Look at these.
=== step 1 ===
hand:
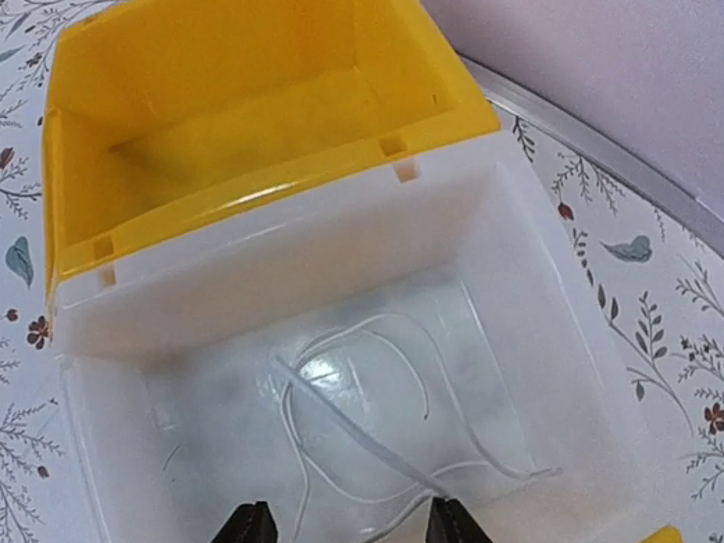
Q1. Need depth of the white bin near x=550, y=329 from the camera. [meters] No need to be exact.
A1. 0.13

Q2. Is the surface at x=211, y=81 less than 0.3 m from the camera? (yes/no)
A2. yes

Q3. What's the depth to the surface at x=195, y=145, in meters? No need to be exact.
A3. 0.22

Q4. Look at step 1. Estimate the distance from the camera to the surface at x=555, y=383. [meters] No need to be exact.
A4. 0.13

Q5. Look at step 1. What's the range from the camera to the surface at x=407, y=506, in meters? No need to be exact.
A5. 0.17

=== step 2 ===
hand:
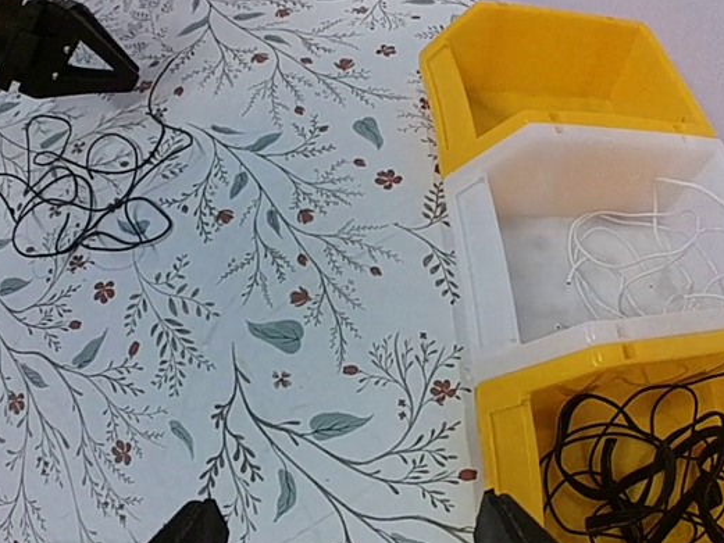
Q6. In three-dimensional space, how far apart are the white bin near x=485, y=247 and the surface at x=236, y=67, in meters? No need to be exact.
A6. 0.27

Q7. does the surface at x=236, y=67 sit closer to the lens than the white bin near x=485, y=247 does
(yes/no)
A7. no

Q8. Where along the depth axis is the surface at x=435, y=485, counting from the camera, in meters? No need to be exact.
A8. 0.22

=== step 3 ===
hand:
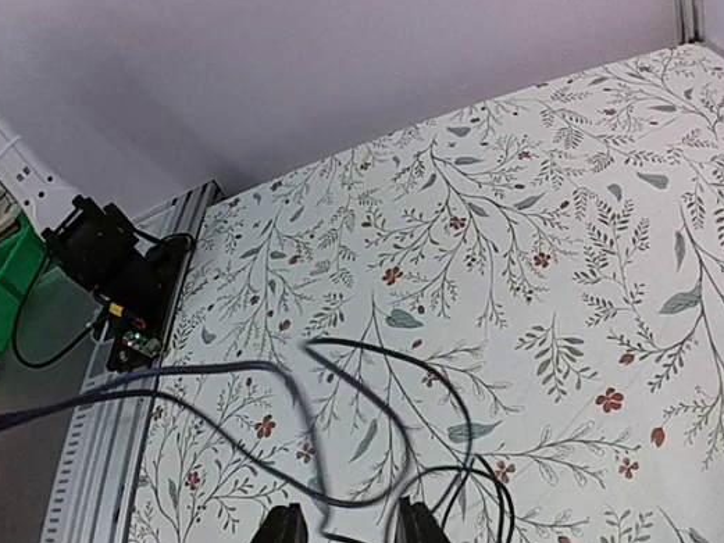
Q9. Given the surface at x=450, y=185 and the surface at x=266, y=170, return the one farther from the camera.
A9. surface at x=266, y=170

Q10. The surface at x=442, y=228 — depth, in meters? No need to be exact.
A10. 0.42

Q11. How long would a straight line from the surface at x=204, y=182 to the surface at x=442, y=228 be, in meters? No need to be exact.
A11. 0.42

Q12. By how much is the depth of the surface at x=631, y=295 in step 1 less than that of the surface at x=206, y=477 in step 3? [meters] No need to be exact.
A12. 0.14

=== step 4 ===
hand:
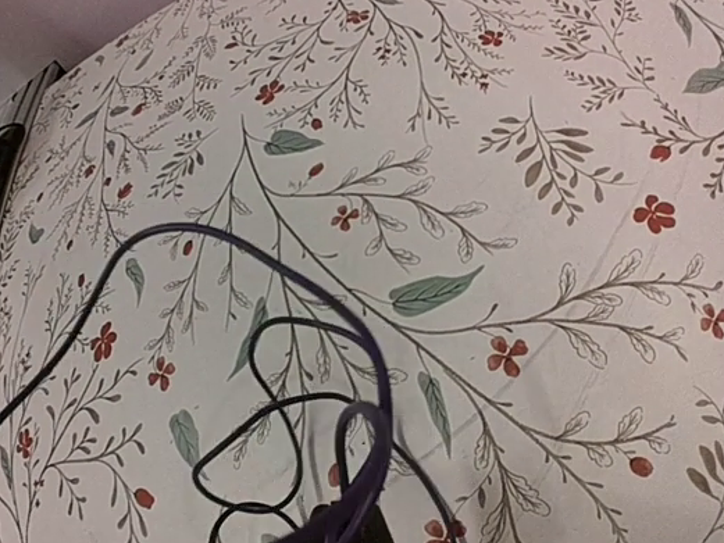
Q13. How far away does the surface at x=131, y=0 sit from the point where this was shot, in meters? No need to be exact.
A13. 0.42

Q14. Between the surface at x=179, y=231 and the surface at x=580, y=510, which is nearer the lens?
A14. surface at x=580, y=510

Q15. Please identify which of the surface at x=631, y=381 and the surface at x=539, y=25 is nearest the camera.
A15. surface at x=631, y=381

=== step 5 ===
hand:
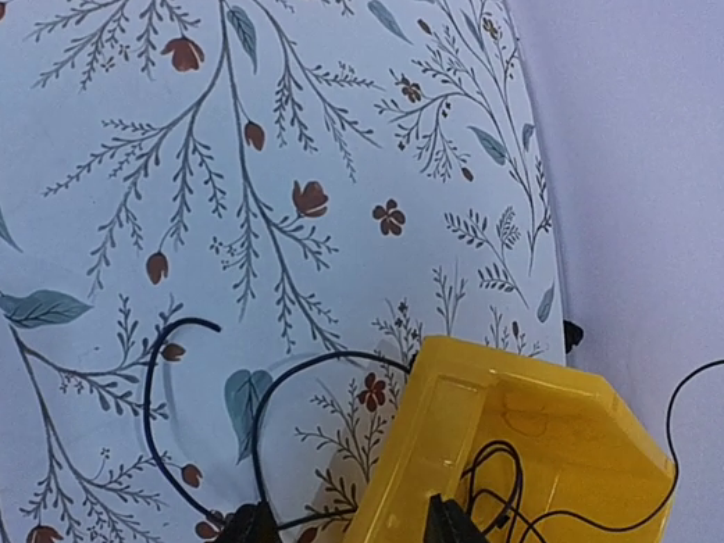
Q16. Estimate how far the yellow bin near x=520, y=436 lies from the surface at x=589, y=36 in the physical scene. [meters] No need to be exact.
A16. 0.27

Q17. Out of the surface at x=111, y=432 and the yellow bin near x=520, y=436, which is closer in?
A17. surface at x=111, y=432

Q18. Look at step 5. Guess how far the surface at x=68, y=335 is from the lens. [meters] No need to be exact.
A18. 0.12

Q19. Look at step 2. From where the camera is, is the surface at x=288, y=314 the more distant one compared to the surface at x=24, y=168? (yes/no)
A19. no

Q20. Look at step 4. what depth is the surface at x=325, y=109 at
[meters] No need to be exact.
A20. 0.23

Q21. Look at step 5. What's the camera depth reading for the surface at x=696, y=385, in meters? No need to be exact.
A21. 0.24

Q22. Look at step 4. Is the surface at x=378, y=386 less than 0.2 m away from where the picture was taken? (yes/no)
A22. yes

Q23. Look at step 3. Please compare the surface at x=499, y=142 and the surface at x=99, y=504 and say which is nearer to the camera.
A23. surface at x=99, y=504

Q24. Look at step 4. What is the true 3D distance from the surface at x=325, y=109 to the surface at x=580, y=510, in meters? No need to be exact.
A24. 0.21

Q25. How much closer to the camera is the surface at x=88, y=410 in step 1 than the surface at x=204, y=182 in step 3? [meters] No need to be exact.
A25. 0.54

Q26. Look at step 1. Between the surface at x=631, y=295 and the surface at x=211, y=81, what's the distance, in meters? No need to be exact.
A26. 0.22

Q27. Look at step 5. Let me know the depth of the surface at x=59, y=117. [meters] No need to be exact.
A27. 0.13

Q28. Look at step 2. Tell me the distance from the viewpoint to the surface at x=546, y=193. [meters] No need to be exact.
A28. 0.27

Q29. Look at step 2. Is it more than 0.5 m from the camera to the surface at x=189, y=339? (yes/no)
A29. no

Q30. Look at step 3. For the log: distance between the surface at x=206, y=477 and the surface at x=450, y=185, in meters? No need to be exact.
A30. 0.34

